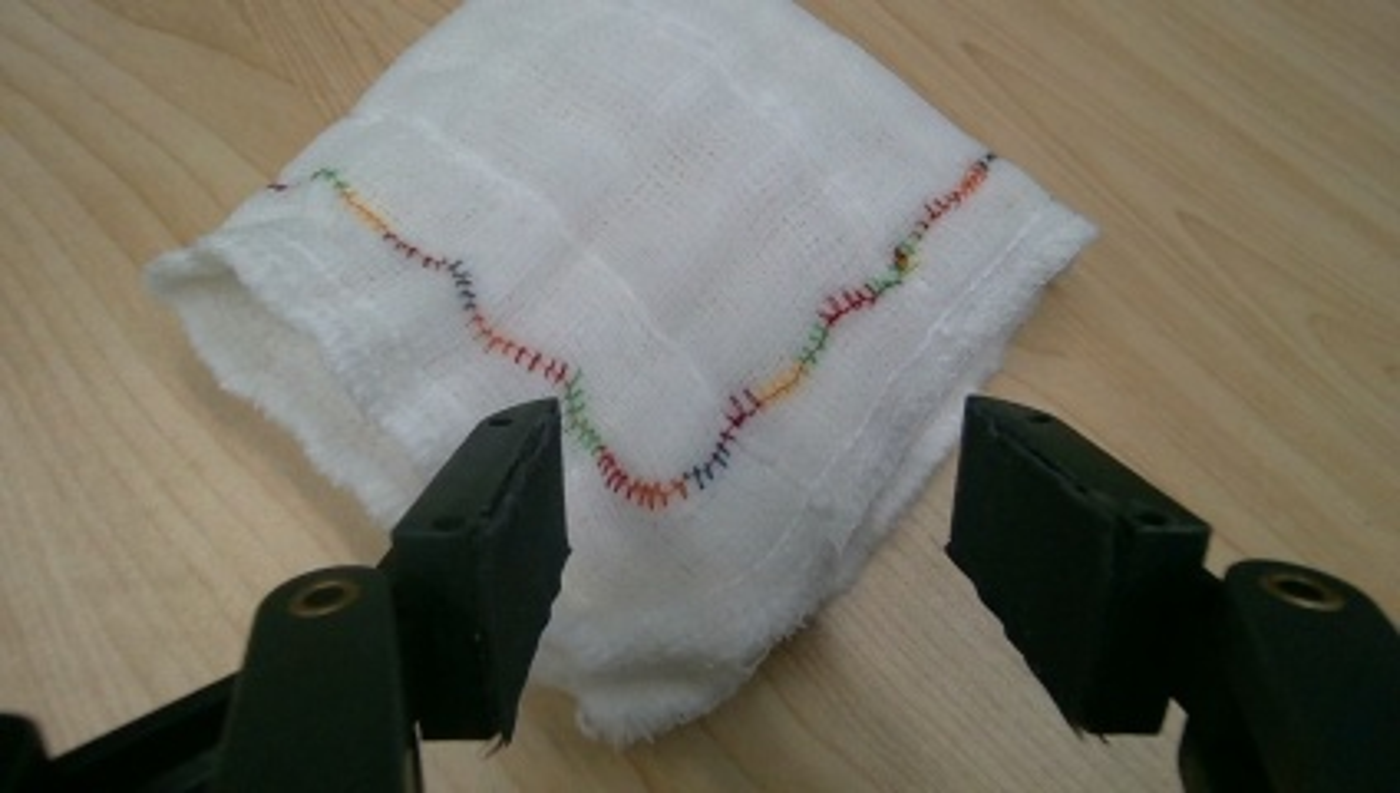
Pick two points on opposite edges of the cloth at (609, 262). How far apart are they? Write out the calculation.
True size: about 15.5 cm
Edges: (399, 63), (888, 526)
Apparent size = sqrt((888 - 399)^2 + (526 - 63)^2) = 673 px
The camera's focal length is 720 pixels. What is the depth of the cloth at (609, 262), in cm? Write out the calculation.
Depth = focal length * true size / apparent size = 720 * 15.5 / 673 = 16.6 cm
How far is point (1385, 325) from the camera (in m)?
0.176
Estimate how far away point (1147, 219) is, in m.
0.185
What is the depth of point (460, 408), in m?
0.133
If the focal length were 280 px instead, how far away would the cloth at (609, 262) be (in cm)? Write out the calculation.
Depth = focal length * true size / apparent size = 280 * 15.5 / 673 = 6.4 cm
